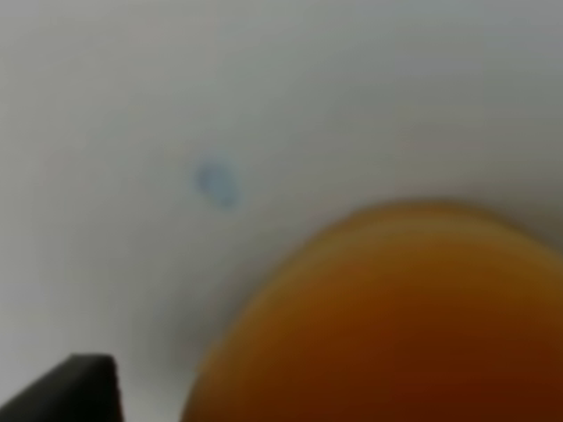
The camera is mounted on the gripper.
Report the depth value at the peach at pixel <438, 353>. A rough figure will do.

~4 inches

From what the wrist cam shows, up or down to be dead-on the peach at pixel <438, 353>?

up

